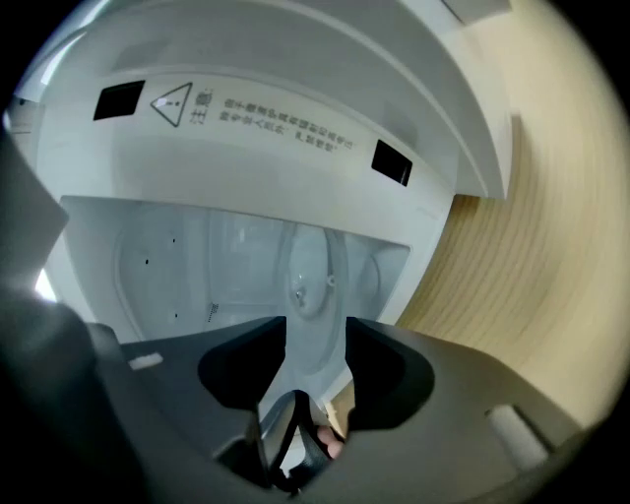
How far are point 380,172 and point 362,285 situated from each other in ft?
0.26

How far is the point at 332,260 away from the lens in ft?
0.49

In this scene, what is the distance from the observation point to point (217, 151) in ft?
0.10

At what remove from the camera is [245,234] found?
0.27 metres

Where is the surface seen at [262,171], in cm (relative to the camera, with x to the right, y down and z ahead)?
(-1.5, -2.2, 3.8)

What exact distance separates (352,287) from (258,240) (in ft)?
0.73

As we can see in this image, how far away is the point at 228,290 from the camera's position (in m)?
0.30

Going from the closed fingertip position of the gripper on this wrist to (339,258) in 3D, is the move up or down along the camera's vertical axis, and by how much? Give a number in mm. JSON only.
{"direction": "up", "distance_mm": 45}

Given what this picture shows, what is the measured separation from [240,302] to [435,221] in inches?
14.73

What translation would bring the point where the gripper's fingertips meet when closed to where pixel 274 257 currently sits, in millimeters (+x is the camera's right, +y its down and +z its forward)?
(-80, -37, 200)

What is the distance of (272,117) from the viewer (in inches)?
1.27

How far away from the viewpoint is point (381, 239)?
0.06 meters

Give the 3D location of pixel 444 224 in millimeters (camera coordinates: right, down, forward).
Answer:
(82, -16, 76)

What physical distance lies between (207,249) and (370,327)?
0.965ft

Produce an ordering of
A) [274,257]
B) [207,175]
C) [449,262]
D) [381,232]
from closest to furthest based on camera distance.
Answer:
[207,175] < [381,232] < [449,262] < [274,257]

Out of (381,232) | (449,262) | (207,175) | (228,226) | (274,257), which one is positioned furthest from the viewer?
(274,257)

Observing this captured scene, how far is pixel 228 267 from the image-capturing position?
0.910 feet

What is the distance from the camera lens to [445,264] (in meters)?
0.09

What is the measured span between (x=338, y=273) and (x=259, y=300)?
26.8cm

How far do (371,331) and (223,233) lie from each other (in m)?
0.28

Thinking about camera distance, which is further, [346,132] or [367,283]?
[367,283]

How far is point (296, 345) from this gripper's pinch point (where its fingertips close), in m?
0.17

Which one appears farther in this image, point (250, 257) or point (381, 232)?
point (250, 257)

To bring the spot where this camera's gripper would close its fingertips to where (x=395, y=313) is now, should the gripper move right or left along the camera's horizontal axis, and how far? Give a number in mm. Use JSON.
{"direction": "right", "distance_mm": 63}

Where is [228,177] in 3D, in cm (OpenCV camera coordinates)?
(-2.4, -2.0, 3.6)

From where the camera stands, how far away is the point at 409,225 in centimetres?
6.5

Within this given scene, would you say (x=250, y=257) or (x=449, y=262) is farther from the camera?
(x=250, y=257)
